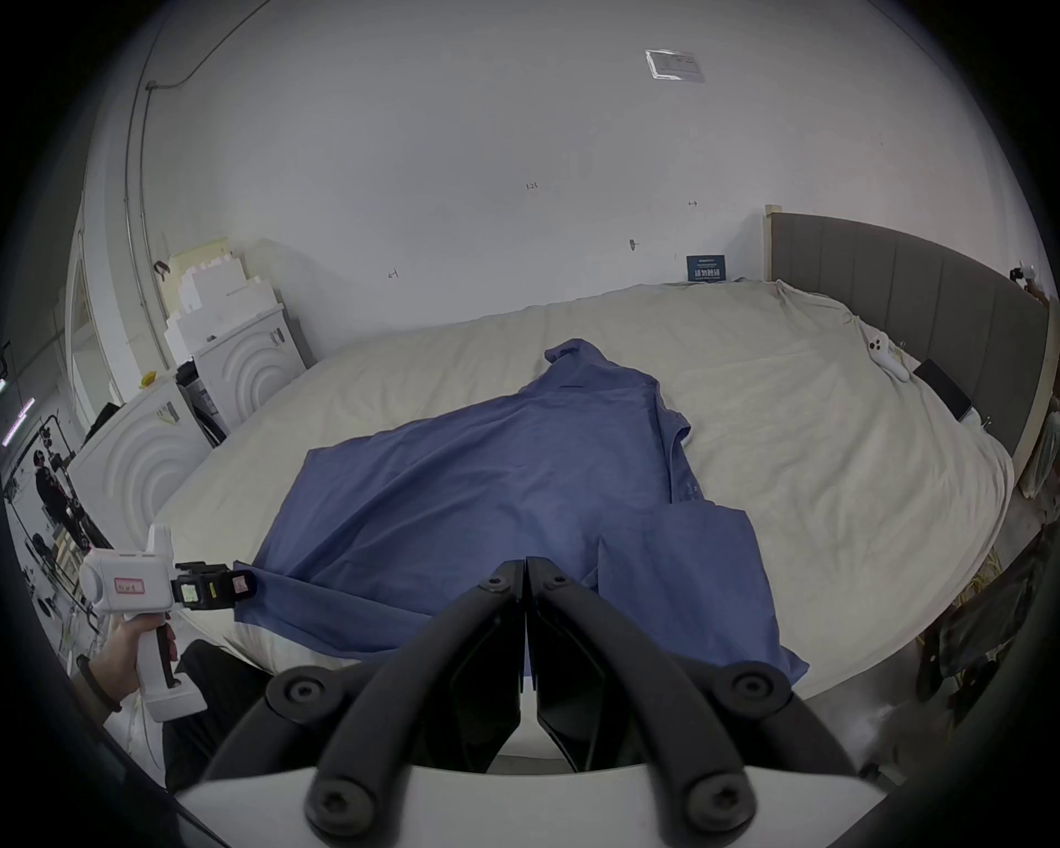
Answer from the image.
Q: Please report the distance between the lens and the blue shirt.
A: 36.2 centimetres
